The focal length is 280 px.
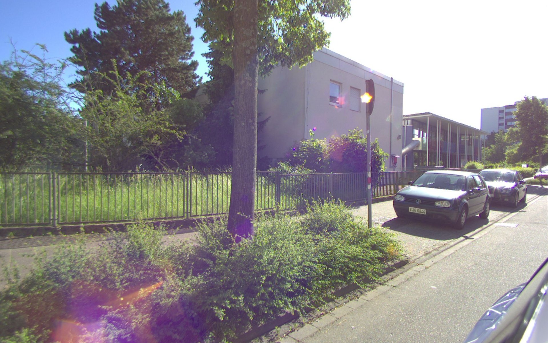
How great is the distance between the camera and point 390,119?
2266 centimetres

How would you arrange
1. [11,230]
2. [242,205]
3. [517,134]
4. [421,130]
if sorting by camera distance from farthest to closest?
1. [421,130]
2. [517,134]
3. [242,205]
4. [11,230]

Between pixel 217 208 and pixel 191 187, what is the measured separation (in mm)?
1254

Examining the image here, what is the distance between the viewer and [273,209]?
7.86m

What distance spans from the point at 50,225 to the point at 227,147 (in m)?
8.94

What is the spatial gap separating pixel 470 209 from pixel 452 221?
946mm

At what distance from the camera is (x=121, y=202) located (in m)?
6.94

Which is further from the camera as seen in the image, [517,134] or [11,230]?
[517,134]

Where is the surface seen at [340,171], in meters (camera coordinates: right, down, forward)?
(2.96, 0.12, 11.97)

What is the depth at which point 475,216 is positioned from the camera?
8.87m

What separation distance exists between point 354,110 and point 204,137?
10641 millimetres

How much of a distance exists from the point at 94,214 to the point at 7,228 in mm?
1472

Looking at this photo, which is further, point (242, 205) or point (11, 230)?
point (242, 205)

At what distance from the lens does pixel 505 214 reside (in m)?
9.42

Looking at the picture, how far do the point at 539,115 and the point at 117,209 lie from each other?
111ft

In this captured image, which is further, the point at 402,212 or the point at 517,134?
the point at 517,134

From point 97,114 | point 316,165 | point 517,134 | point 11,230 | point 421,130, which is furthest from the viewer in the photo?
point 421,130

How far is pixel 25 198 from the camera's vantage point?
691cm

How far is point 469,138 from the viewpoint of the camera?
137 ft

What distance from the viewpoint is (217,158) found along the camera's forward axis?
1382cm

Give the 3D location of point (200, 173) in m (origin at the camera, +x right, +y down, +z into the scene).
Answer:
(-4.17, 0.30, 16.98)

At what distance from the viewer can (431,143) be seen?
110ft

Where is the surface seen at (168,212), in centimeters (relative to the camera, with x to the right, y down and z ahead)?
(-243, 101, 676)
